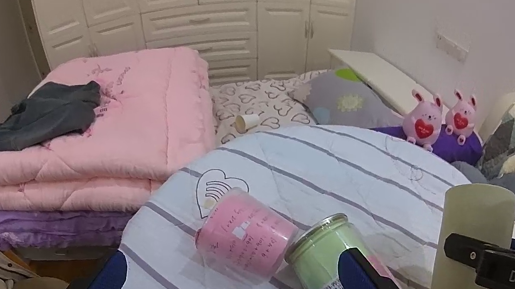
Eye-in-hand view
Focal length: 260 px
How wide is the small pink container at pixel column 244, row 236, for grasping purposes (cm)? -> 6.9
Can you see whether the dark garment at pixel column 57, row 110 or the small pink container at pixel column 244, row 236 is farther from the camera? -> dark garment
